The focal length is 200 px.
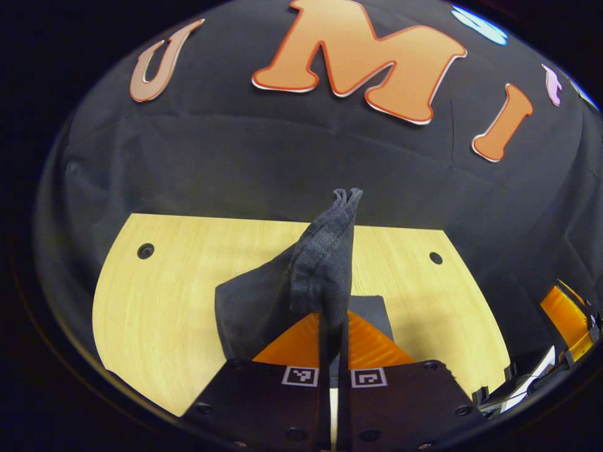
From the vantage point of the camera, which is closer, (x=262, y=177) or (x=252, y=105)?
(x=252, y=105)

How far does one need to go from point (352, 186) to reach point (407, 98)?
284 millimetres

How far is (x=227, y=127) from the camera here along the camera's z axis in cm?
37.0

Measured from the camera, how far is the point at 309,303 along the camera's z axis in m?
0.141

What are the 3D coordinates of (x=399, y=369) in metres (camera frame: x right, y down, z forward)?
(0.038, 0.069, 0.056)

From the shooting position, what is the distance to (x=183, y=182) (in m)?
0.493

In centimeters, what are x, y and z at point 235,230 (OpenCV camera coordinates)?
(-19.6, 1.3, 57.0)

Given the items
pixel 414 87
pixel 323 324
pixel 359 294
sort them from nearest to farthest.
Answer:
pixel 323 324 → pixel 414 87 → pixel 359 294

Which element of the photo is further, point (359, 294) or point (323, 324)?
point (359, 294)

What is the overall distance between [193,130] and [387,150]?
1.471 feet

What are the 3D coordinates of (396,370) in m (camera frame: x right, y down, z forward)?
(0.036, 0.069, 0.056)

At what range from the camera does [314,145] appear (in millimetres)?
409

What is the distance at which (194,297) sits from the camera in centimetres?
38.6

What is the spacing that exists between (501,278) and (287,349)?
108.9 centimetres

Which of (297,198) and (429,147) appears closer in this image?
(429,147)

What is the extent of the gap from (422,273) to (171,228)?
0.782 meters

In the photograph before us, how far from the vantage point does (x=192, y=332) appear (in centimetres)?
32.3

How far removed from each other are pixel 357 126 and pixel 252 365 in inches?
17.62

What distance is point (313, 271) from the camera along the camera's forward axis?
149mm

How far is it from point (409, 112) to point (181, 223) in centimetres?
70.1

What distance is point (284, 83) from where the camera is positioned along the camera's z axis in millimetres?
289

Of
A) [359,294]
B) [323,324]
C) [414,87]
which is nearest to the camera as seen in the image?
[323,324]

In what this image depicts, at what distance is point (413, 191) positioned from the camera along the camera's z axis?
465 mm
